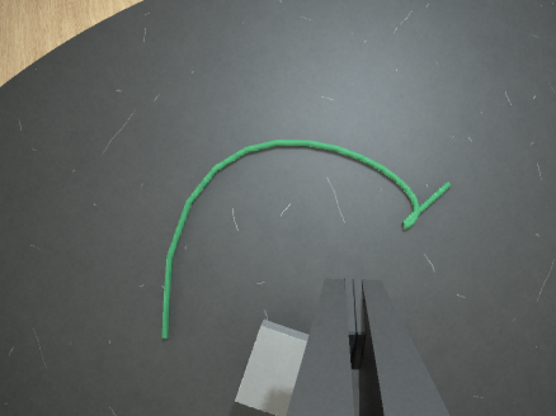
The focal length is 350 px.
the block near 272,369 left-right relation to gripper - left
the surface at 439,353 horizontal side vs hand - right
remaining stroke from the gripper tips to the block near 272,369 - 16 mm
